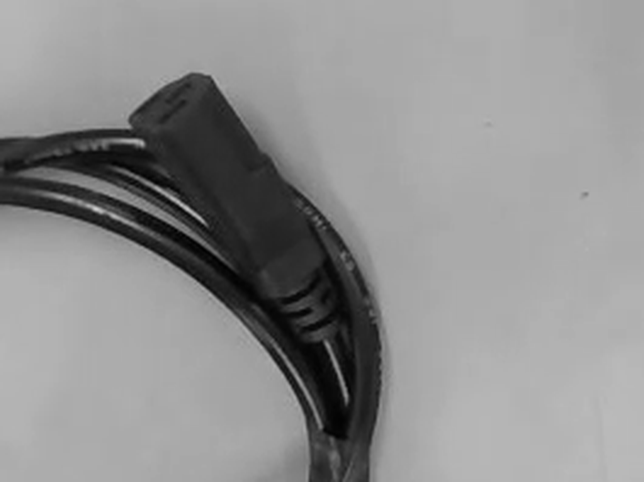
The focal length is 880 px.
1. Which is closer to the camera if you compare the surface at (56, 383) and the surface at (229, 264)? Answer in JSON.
{"estimate": "surface at (229, 264)"}
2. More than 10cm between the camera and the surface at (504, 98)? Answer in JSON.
{"estimate": true}
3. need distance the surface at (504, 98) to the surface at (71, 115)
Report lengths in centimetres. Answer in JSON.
{"estimate_cm": 9.6}
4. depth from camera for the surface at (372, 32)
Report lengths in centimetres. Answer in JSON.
{"estimate_cm": 18.4}
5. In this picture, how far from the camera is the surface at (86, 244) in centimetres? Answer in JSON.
{"estimate_cm": 20.4}
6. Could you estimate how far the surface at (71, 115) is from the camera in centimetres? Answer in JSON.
{"estimate_cm": 19.6}
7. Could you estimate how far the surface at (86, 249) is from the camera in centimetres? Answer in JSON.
{"estimate_cm": 20.4}
